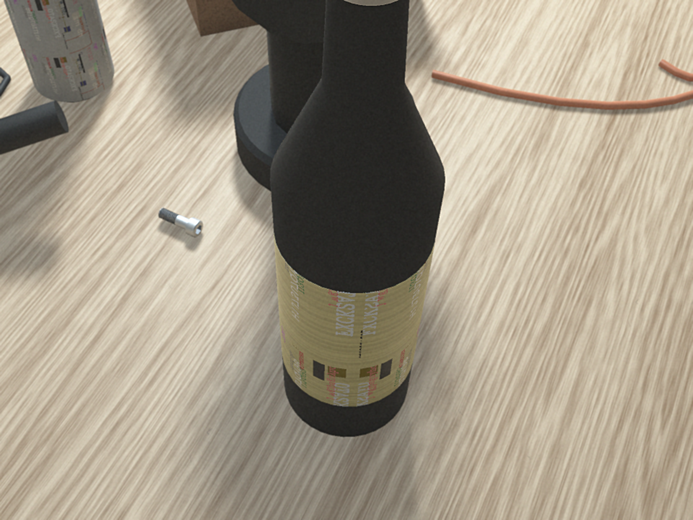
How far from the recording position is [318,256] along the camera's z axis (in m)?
0.352

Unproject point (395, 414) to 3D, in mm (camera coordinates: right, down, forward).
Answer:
(29, 92, 496)

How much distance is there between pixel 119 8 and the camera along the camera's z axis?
71.8 centimetres

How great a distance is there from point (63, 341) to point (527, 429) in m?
0.289

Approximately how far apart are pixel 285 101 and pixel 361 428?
22.4 cm

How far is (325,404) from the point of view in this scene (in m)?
0.460

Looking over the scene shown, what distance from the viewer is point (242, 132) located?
0.587 meters

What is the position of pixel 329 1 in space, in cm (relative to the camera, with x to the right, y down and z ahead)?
(-0.6, -8.8, 28.4)

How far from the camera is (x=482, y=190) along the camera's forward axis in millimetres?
606

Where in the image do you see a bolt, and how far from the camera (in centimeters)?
(182, 222), 56.8 centimeters

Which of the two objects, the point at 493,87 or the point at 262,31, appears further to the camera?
the point at 262,31

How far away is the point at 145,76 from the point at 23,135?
0.506ft

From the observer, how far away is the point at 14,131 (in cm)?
53.6

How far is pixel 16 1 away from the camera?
0.569 metres

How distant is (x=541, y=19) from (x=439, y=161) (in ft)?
1.394

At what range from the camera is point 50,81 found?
0.624 m

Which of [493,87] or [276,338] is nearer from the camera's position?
[276,338]

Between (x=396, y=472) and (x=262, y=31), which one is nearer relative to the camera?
(x=396, y=472)
